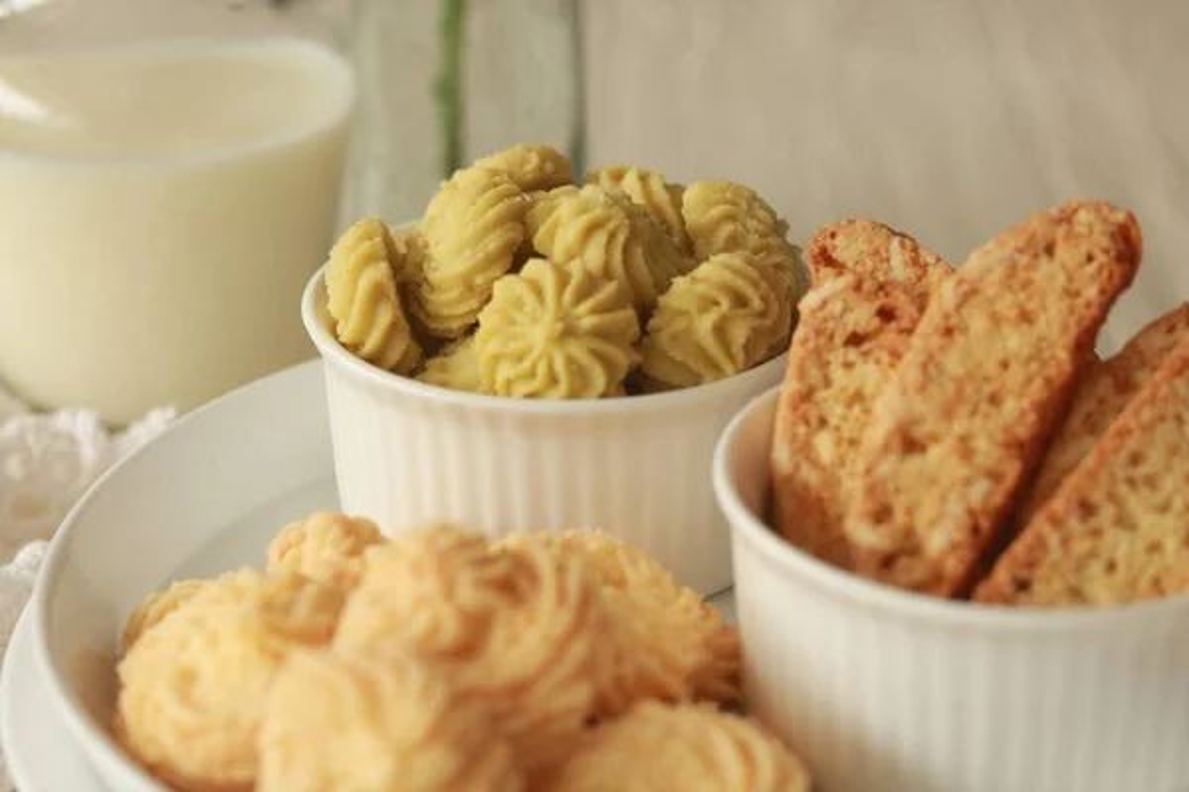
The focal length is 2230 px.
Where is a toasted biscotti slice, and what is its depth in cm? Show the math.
Position in the image: (983, 393)
Opposite edges: (876, 579), (1094, 202)
Size in the image = √((1094 − 876)² + (579 − 202)²) = 435 px
True size ≈ 6.8 cm
Depth = focal length × true size ÷ size in the image = 2230 × 6.8 ÷ 435 = 34.9 cm
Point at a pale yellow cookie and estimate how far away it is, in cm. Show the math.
Position in the image: (490, 630)
Opposite edges: (369, 559), (595, 692)
Size in the image = √((595 − 369)² + (692 − 559)²) = 262 px
True size ≈ 3.8 cm
Depth = focal length × true size ÷ size in the image = 2230 × 3.8 ÷ 262 = 32.3 cm
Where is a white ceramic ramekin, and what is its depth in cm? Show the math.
Position in the image: (536, 458)
Opposite edges: (333, 422), (710, 486)
Size in the image = √((710 − 333)² + (486 − 422)²) = 382 px
True size ≈ 7.1 cm
Depth = focal length × true size ÷ size in the image = 2230 × 7.1 ÷ 382 = 41.4 cm
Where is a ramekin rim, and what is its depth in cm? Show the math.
Position in the image: (508, 402)
Opposite edges: (314, 343), (781, 367)
Size in the image = √((781 − 314)² + (367 − 343)²) = 468 px
True size ≈ 8.6 cm
Depth = focal length × true size ÷ size in the image = 2230 × 8.6 ÷ 468 = 41.0 cm
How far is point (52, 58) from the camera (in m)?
0.544
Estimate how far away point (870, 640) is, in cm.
33.2
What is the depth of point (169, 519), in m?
0.431
